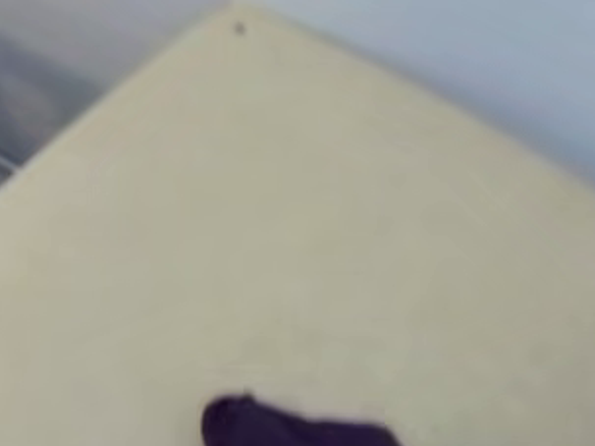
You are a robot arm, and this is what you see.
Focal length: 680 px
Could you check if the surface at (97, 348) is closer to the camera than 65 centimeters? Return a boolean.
true
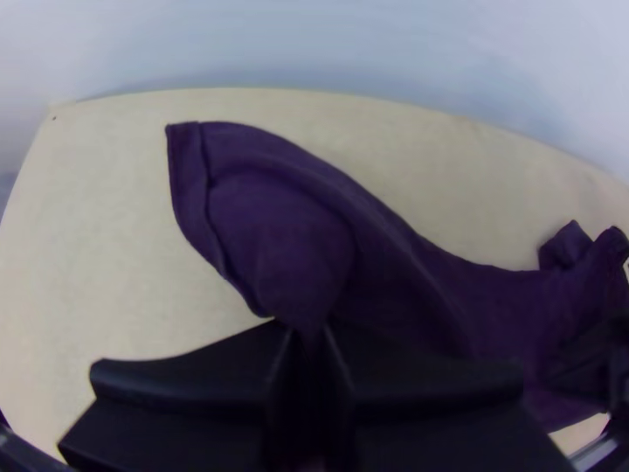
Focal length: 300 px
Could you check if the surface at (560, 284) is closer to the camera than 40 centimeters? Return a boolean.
true
